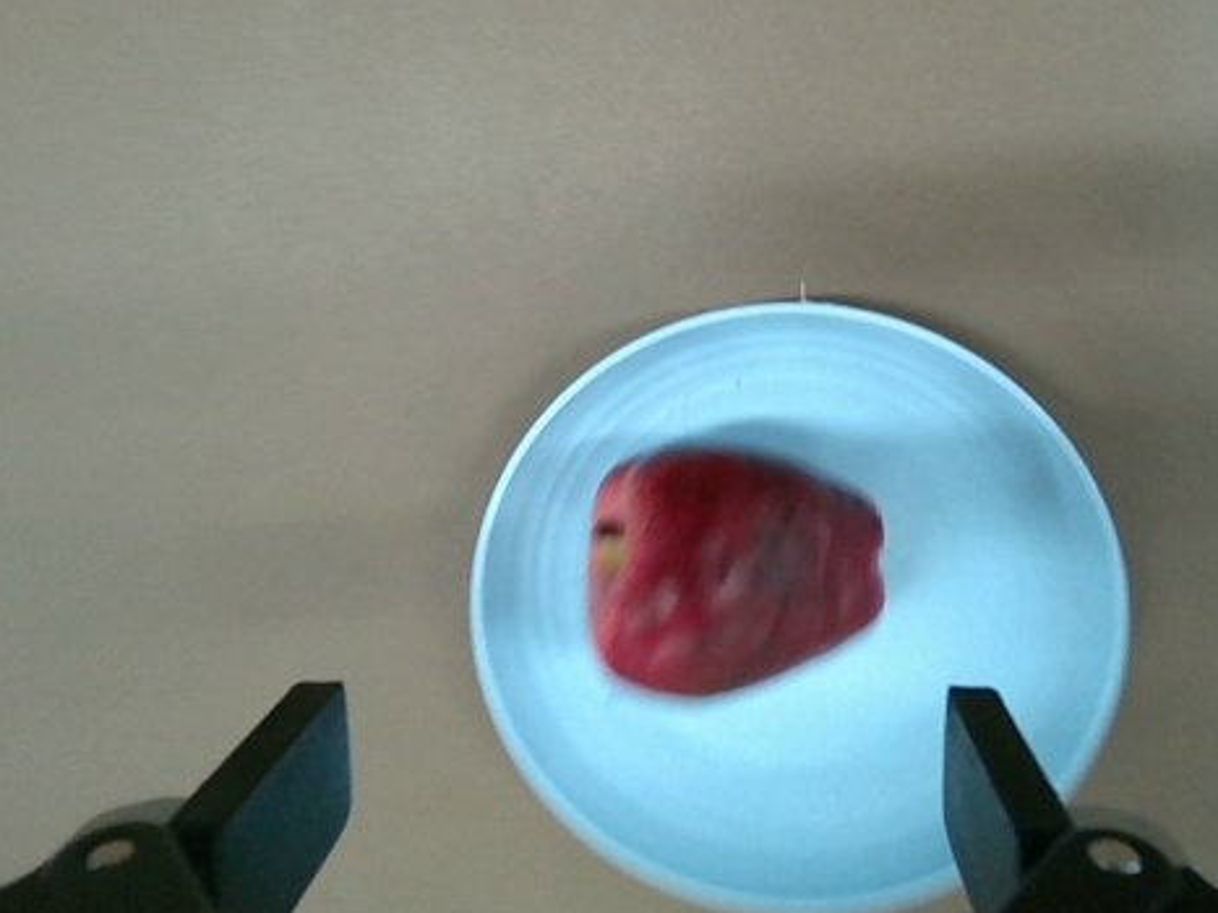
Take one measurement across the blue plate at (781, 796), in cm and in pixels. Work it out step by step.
Real size ≈ 19.6 cm
Edge pixels: (554, 810), (1036, 407)
Size in the image = sqrt((1036 - 554)^2 + (810 - 407)^2) = 628 px
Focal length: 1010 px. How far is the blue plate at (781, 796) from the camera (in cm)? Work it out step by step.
Distance = focal length * real size / size in the image = 1010 * 19.6 / 628 = 31.5 cm
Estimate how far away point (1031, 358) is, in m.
0.311
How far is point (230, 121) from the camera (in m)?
0.318
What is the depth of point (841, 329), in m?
0.296
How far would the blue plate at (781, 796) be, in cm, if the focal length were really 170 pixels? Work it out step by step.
Distance = focal length * real size / size in the image = 170 * 19.6 / 628 = 5.3 cm
